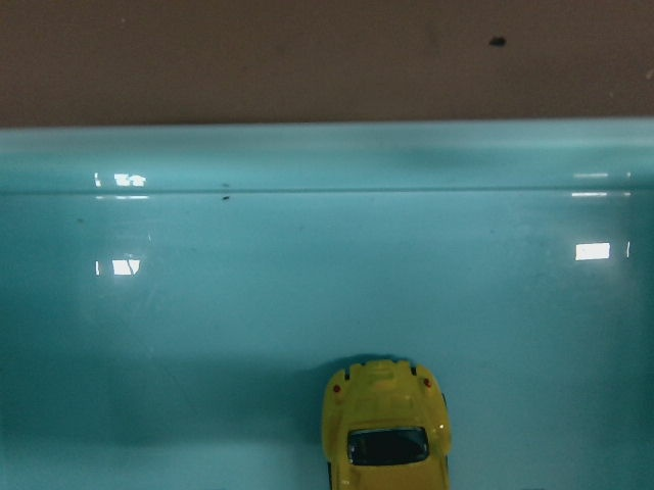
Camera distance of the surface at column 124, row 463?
Maybe 19.6 centimetres.
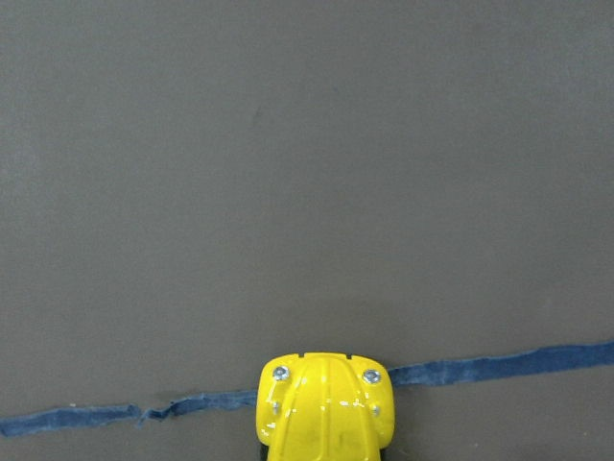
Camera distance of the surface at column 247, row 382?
Maybe 17.5 centimetres.
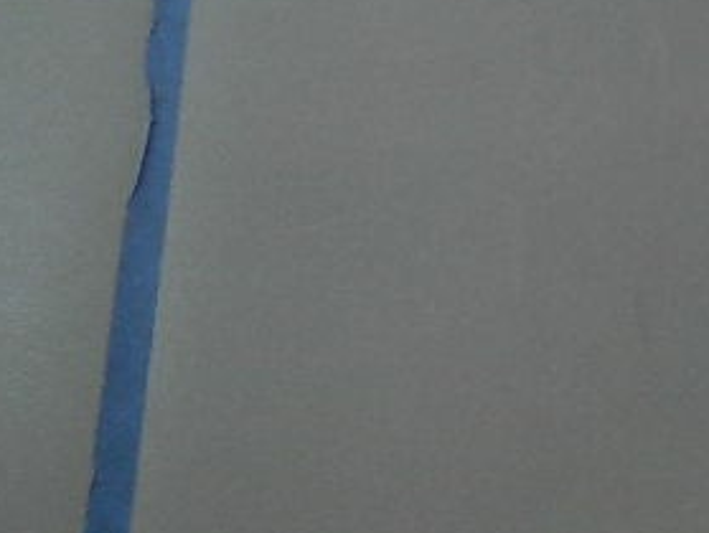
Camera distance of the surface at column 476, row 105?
Maybe 28.5 centimetres.
